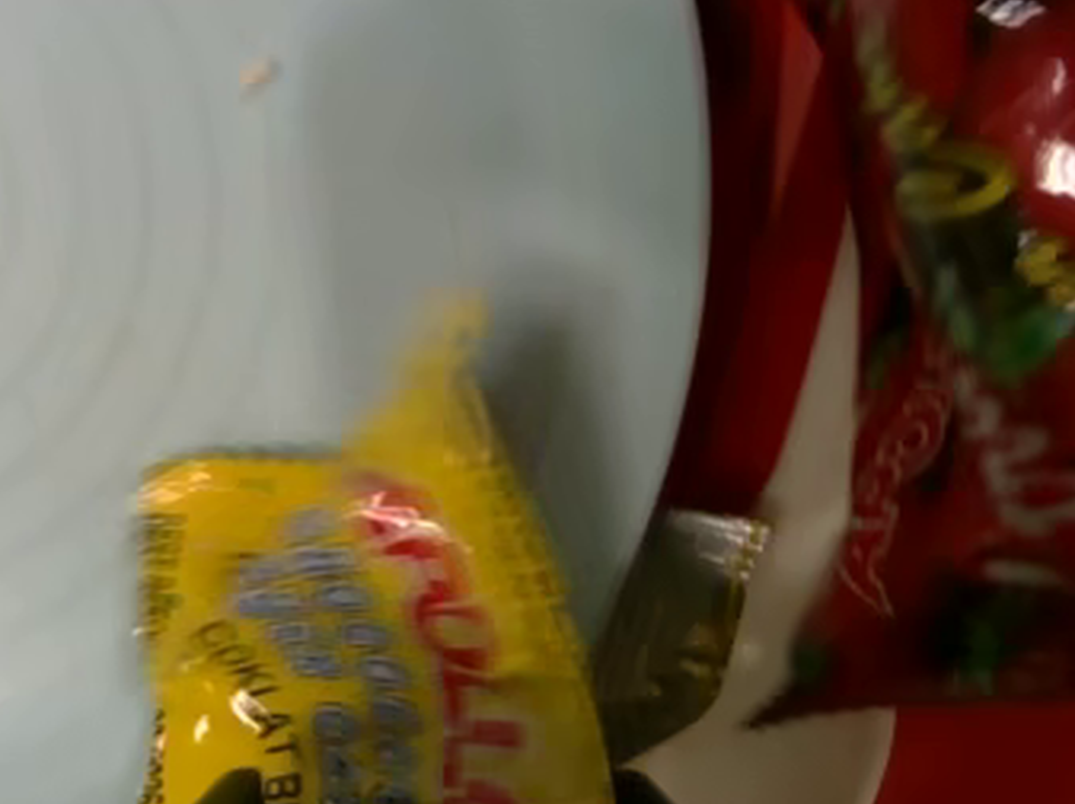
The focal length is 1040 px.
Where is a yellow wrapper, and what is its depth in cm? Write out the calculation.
Location: (362, 642)
Edge pixels: (158, 729), (580, 663)
Apparent size = sqrt((580 - 158)^2 + (729 - 663)^2) = 427 px
Physical size: about 3.5 cm
Depth = focal length * physical size / apparent size = 1040 * 3.5 / 427 = 8.5 cm
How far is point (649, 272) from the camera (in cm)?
11.4
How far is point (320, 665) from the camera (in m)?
0.08
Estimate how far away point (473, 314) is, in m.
0.12
